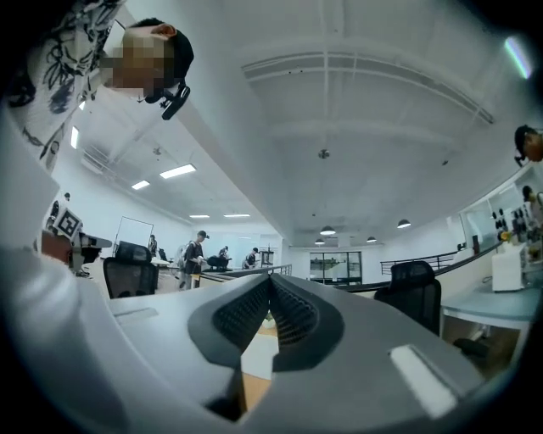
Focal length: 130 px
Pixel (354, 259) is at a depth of 6.01 m.
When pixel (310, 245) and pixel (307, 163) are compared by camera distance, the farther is pixel (310, 245).
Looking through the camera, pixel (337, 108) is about 1.75 m away.
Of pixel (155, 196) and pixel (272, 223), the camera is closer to pixel (272, 223).
